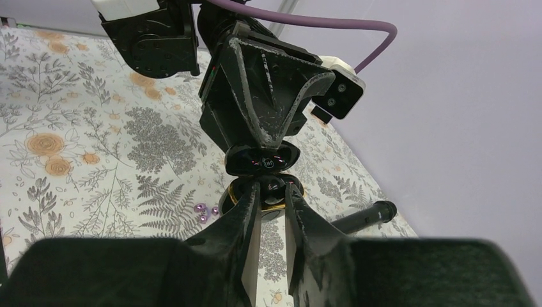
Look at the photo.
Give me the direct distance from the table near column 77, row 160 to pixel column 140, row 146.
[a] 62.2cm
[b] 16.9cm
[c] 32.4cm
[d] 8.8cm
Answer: [d]
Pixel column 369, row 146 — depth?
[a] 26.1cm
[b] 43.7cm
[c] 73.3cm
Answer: [c]
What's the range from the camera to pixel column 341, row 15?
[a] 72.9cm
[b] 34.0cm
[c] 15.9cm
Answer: [a]
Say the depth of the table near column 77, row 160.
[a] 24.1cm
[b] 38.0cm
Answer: [b]
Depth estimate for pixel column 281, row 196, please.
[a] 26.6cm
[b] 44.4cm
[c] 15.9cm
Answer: [c]
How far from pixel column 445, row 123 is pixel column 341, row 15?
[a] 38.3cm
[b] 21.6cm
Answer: [a]
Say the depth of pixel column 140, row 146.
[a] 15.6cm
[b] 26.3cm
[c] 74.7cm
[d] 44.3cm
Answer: [d]
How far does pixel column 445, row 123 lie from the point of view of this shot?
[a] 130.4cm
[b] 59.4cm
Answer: [b]
